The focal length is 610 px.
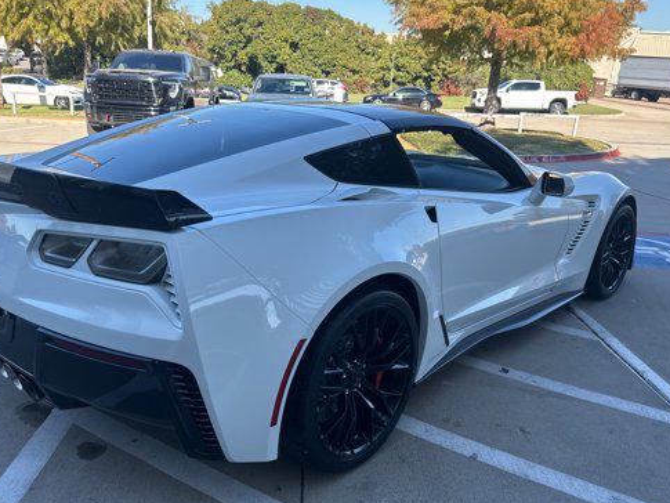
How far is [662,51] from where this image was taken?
6523 cm

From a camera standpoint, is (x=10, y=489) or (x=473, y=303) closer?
(x=10, y=489)

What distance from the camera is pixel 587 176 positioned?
469 cm

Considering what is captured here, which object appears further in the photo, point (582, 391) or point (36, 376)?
point (582, 391)

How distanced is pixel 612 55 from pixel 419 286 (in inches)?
753

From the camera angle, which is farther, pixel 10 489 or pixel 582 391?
pixel 582 391

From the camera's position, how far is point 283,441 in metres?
2.40

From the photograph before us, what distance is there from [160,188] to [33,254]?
0.54m

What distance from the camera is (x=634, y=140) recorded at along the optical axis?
2021 centimetres

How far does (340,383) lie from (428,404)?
97cm

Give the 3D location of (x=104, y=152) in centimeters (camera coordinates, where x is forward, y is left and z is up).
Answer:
(275, 105, 45)

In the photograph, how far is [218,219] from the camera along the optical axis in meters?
2.05

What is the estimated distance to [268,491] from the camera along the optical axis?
2534 mm

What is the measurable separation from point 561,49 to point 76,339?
17106 mm

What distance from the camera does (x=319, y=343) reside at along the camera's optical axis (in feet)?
7.61

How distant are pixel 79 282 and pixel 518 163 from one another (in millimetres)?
2678

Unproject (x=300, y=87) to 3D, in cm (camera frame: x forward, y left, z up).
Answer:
(1476, 83, 391)

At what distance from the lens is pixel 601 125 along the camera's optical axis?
2663 centimetres

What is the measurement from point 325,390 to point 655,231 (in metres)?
6.44

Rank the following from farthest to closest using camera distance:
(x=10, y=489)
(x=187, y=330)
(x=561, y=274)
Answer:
(x=561, y=274), (x=10, y=489), (x=187, y=330)

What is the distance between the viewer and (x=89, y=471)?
101 inches

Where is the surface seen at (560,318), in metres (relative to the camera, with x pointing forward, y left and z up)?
(4.62, -1.67, -0.50)

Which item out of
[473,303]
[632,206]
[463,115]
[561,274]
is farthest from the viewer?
[463,115]
